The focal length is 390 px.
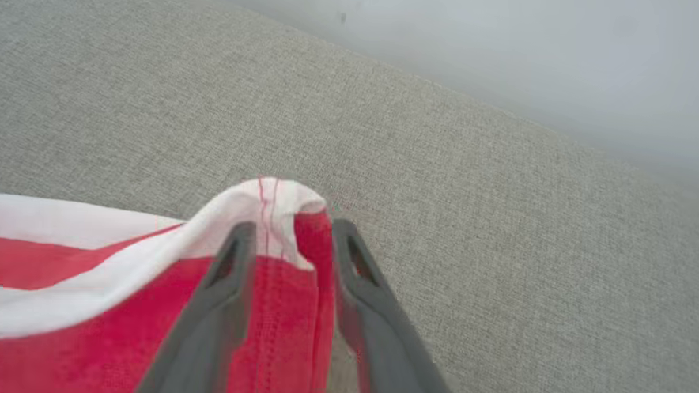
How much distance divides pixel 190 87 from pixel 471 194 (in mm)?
157

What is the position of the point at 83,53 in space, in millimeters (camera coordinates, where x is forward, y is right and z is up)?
(201, -146, 80)

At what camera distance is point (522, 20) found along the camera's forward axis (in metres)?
0.330

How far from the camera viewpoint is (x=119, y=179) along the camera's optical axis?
0.168 m

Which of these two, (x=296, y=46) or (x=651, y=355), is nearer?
(x=651, y=355)

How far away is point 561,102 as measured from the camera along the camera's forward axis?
0.376m

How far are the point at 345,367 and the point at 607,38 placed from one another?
1.048ft

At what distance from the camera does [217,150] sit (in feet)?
0.609

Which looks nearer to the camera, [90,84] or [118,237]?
[118,237]

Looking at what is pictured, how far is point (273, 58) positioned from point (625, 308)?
220mm

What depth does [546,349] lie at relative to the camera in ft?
0.549

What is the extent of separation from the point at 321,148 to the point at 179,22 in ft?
0.405

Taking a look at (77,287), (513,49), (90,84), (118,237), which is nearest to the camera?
(77,287)

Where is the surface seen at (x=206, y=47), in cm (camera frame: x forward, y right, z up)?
(22.2, -8.3, 8.7)

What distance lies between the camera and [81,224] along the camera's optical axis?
6.30 inches

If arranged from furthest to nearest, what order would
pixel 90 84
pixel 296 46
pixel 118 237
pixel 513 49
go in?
pixel 513 49
pixel 296 46
pixel 90 84
pixel 118 237

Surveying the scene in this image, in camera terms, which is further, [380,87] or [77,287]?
[380,87]

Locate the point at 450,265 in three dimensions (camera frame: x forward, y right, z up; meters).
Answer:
(0.178, 0.045, -0.031)

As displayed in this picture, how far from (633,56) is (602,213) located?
0.594 ft

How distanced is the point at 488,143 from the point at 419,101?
0.147 ft

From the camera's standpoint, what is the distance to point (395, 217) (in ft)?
0.607

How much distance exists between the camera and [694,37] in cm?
29.4

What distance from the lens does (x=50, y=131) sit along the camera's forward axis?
173mm
